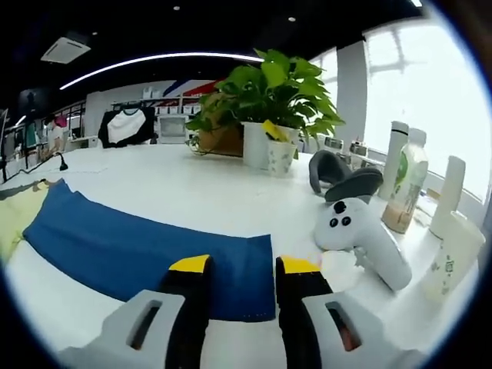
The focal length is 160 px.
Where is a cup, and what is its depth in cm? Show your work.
Pixel: (280, 151)
Opposite edges: (268, 158), (292, 158)
Apparent size = 292 - 268 = 24 px
Real size ~ 5.9 cm
Depth = focal length * real size / apparent size = 160 * 5.9 / 24 = 39.3 cm
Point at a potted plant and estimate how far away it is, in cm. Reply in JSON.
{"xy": [282, 91], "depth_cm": 35.0}
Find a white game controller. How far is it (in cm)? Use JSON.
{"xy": [347, 226], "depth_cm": 12.9}
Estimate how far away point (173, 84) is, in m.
4.24
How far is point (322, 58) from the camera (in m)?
2.18
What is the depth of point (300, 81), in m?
0.32
